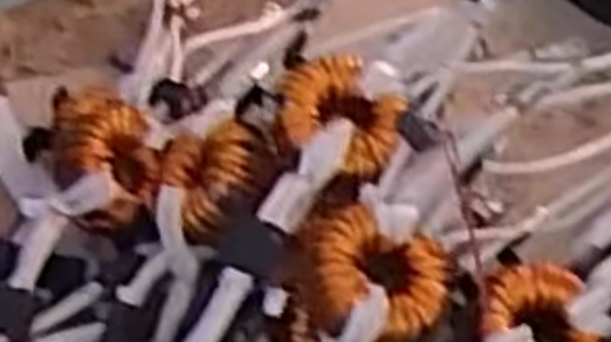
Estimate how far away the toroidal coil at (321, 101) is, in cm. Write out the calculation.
Edges: (277, 113), (404, 113)
Real span ≈ 7.2 cm
Span in pixels = 404 - 277 = 127 px
Focal length ≈ 1360 px
Depth = focal length · real span / span in pixels = 1360 · 7.2 / 127 = 77.1 cm
